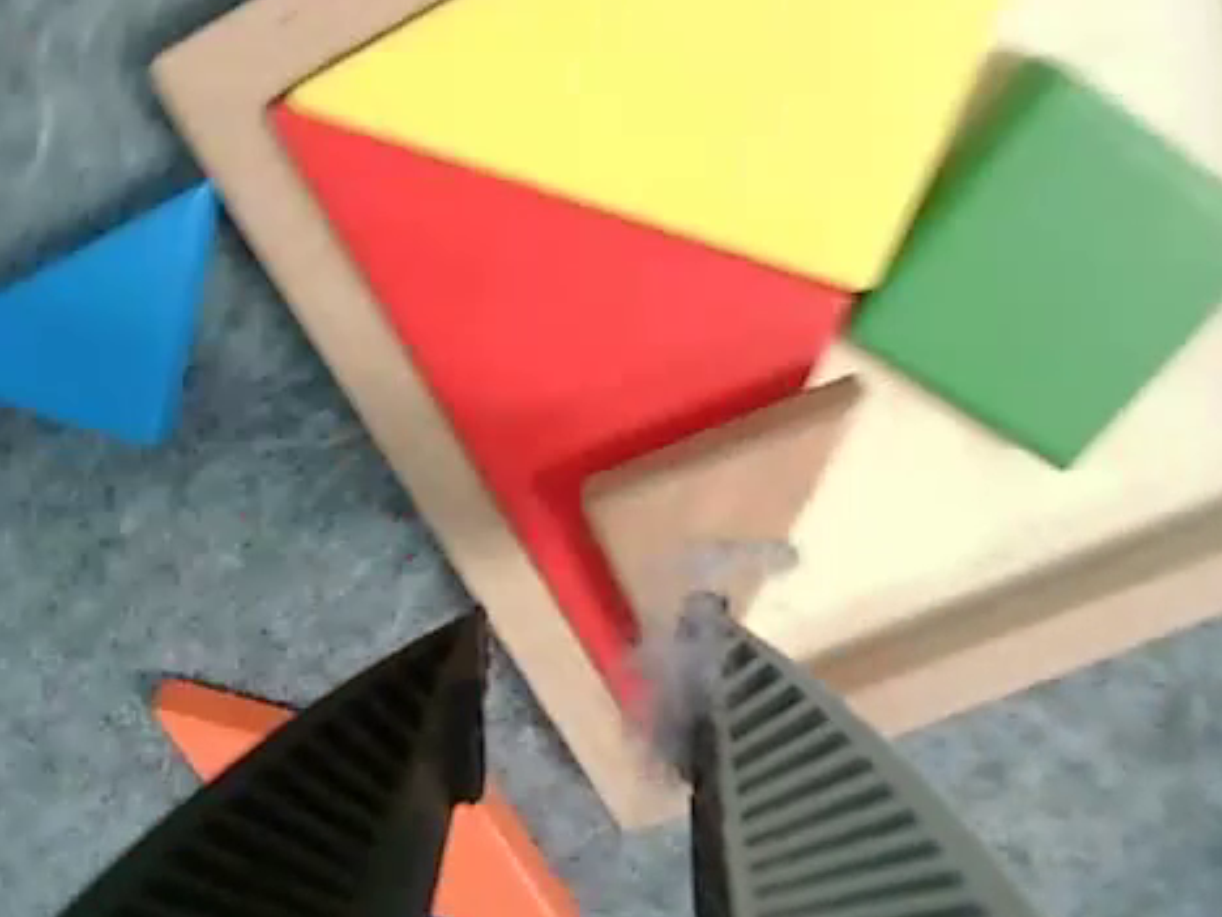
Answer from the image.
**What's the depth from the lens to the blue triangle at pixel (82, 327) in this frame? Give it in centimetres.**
14.1 centimetres.

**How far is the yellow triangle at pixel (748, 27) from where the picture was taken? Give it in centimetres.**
12.1 centimetres.

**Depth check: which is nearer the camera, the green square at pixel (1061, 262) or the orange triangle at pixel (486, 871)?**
The green square.

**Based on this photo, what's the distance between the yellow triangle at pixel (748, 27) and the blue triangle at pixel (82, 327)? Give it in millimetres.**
83 millimetres.

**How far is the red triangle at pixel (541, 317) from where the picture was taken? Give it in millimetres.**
137 millimetres.

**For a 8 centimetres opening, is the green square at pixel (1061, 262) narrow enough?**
Yep.

